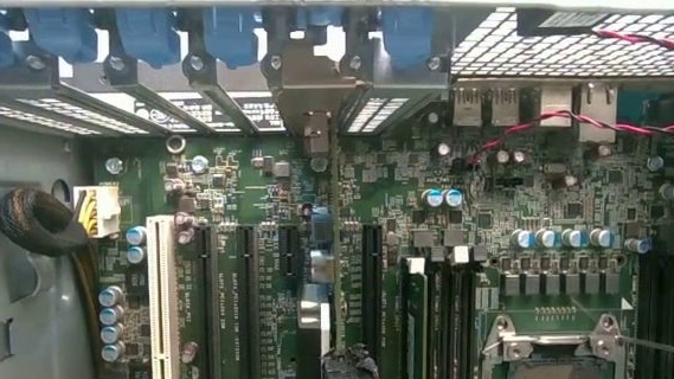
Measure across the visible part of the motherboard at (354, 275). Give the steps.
True span: about 27.3 cm
Edges: (101, 268), (637, 284)
Span in pixels = sqrt((637 - 101)^2 + (284 - 268)^2) = 536 px
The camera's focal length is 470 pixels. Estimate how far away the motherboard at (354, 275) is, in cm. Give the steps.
Depth = focal length * true span / span in pixels = 470 * 27.3 / 536 = 23.9 cm
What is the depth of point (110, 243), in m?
0.23
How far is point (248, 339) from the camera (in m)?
0.23
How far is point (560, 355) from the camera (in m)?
0.24
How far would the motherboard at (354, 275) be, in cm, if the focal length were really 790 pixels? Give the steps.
Depth = focal length * true span / span in pixels = 790 * 27.3 / 536 = 40.2 cm
